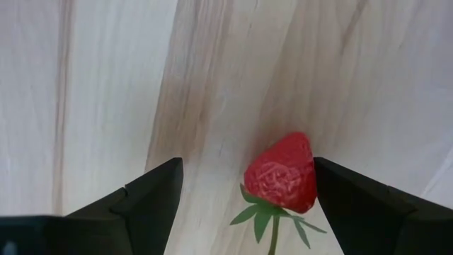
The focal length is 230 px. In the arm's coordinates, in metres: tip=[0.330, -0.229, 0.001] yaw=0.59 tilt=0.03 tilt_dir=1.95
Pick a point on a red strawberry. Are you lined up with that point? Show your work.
Red strawberry: at (282, 174)
Going straight down, the gripper lands at: (249, 169)
Error right in the image ≈ 0.011 m
Error up in the image ≈ 0.007 m, after correcting for the viewing angle (in raw pixels, the point is below the landing spot)
Image right, in the arm's axes = (cos(yaw), sin(yaw)) = (cos(0.59), sin(0.59)) = (0.831, 0.556)
Image up, in the arm's axes = (-sin(yaw), cos(yaw)) = (-0.556, 0.831)
Move = error right × image right + error up × image up = 0.011 × (0.831, 0.556) + 0.007 × (-0.556, 0.831) = (0.005, 0.012) m
Goal = tip + move = (0.330, -0.229) + (0.005, 0.012) = (0.335, -0.217) m
Length of the move = √(0.005² + 0.012²) = 0.013 m
Lined up (within 0.02 m)? 0.013 < 0.02, so yes
